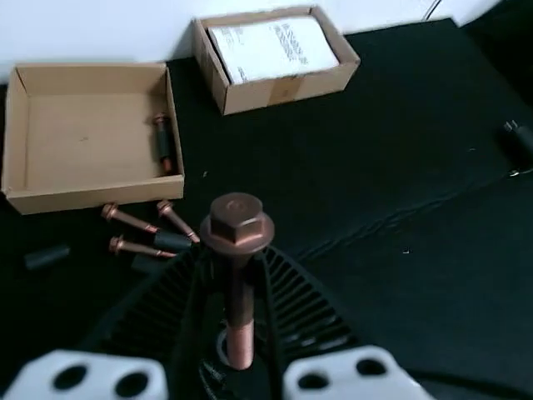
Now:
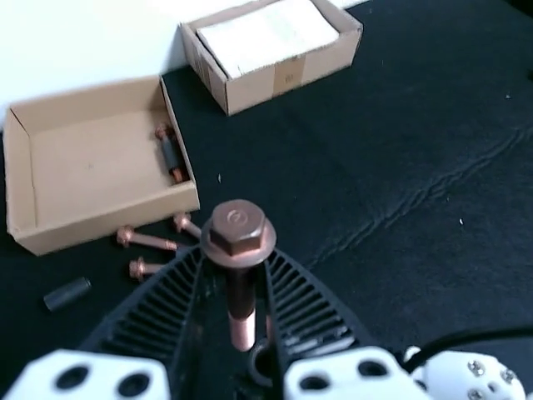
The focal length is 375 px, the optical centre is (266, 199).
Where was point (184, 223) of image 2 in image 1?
[166, 210]
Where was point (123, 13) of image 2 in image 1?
out of view
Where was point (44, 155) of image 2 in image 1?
[42, 119]
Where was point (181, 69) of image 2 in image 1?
[186, 60]
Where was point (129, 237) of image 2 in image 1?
[113, 214]
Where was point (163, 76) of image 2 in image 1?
[168, 65]
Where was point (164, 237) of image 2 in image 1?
[146, 221]
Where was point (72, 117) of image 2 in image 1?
[75, 88]
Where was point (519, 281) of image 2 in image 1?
[443, 312]
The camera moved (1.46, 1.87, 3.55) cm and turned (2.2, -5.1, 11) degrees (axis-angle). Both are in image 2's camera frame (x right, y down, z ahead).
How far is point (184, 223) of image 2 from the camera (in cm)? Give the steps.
Match in image 1: (166, 210)
Lens distortion: small
Without the rotation = (166, 210) rotated by (-2.2, 5.1, -11) degrees = (206, 239)
Shift in x = 206 − 184 = 22 px
Pixels from centre = 206 − 266 = -60 px
Depth = (focal length × move right − pixels from centre × move ahead) / shift = (375 × 1.46 − (-60) × 3.55) / 22 = (547.5 − (-213)) / 22 = 760.5 / 22 = 34.6 cm
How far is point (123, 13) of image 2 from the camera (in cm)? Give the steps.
Match in image 1: out of view, so can't triangulate
Depth ≈ 38.2 cm
